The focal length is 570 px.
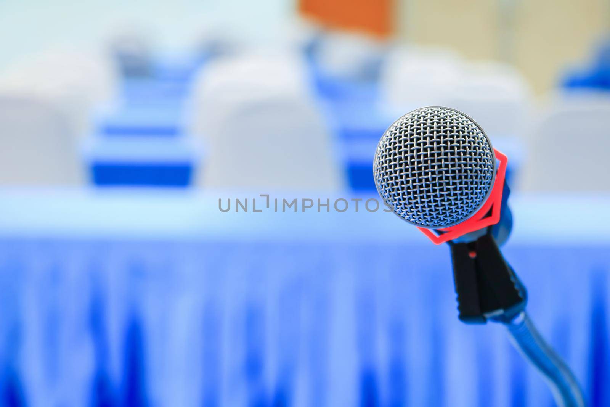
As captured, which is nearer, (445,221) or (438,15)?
(445,221)

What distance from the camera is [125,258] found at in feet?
2.69

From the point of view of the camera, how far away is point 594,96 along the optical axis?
8.56 feet

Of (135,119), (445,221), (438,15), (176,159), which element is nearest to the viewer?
(445,221)

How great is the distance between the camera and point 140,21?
29.5ft

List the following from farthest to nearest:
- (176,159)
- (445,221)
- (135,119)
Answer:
(135,119) > (176,159) > (445,221)

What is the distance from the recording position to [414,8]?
814 centimetres

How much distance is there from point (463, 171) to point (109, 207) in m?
0.69

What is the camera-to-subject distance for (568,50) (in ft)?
25.4

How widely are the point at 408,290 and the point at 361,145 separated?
1.47 meters

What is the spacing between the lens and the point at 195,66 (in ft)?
18.9

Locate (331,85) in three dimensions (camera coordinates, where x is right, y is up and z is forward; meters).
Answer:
(0.20, 0.89, 4.30)

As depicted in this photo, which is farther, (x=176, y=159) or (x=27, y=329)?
(x=176, y=159)

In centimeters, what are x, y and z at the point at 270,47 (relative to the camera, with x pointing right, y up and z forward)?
(-38, 170, 619)

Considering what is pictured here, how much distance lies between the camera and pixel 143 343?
2.74ft

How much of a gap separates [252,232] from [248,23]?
8.85m

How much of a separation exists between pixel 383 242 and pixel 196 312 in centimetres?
29

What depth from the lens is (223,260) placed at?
2.69 feet

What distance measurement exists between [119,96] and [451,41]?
573 cm

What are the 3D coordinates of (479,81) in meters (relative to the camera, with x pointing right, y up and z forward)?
(0.77, 0.54, 2.52)

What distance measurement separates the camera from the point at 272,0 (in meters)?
9.06

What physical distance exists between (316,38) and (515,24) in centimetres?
288

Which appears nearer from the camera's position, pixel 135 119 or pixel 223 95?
pixel 223 95
